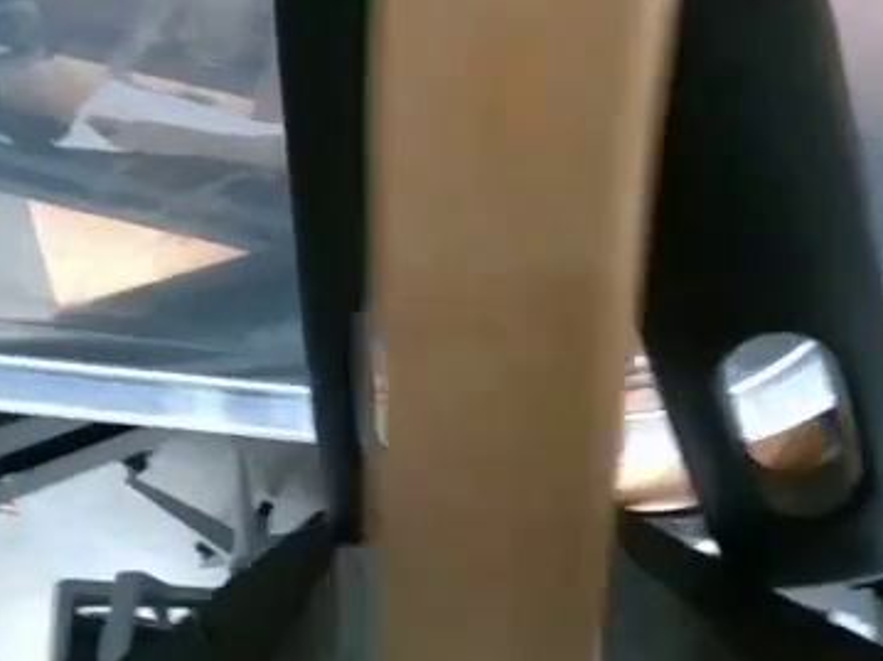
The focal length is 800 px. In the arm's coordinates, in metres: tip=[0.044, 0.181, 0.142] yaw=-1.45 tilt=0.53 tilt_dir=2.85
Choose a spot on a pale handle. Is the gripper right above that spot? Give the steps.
Pale handle: at (493, 401)
Going straight down, the gripper lands at: (480, 534)
Error right in the image ≈ 0.000 m
Error up in the image ≈ 0.034 m
Image right, in the arm's axes = (cos(yaw), sin(yaw)) = (cos(-1.45), sin(-1.45)) = (0.121, -0.993)
Image up, in the arm's axes = (-sin(yaw), cos(yaw)) = (0.993, 0.121)
Move = error right · image right + error up · image up = 0.000 · (0.121, -0.993) + 0.034 · (0.993, 0.121) = (0.034, 0.004) m
Target = tip + move = (0.044, 0.181) + (0.034, 0.004) = (0.078, 0.185) m
Length of the move = √(0.034² + 0.004²) = 0.034 m
Lined up (within 0.02 m)? 0.034 ≥ 0.02, so no
